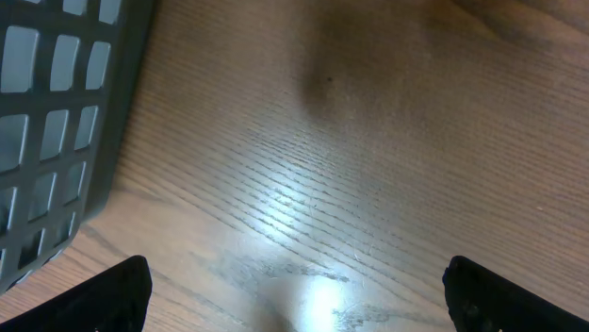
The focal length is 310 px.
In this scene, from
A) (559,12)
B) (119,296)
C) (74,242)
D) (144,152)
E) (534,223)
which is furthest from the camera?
(74,242)

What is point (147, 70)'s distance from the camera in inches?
8.38

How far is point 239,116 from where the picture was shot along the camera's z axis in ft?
0.689

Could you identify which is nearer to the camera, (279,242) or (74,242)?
(279,242)

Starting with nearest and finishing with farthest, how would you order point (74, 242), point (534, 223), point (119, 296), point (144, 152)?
point (119, 296) < point (534, 223) < point (144, 152) < point (74, 242)

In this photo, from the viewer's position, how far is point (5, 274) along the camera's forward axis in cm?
15.3

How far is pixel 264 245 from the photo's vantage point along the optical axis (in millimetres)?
229

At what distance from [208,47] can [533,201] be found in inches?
9.13

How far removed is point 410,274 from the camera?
0.708ft

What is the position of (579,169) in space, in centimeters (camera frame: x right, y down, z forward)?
(17.3, 0.2, 18.4)

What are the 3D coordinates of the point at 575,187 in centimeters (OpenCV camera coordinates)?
(17.3, 1.3, 18.6)

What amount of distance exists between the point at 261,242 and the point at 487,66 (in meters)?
0.188

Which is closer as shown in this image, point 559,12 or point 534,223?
point 559,12

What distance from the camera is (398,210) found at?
20.7 centimetres

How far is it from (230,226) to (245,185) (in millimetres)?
36

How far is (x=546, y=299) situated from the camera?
0.670 feet

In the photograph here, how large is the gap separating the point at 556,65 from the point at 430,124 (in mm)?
74

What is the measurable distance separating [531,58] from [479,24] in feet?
0.116

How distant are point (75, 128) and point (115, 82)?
0.042 metres

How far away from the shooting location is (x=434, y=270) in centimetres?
21.2

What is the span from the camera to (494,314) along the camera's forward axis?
68mm

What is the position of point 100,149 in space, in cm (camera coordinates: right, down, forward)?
(-12.8, -1.1, 20.0)

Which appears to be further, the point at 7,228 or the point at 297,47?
the point at 297,47
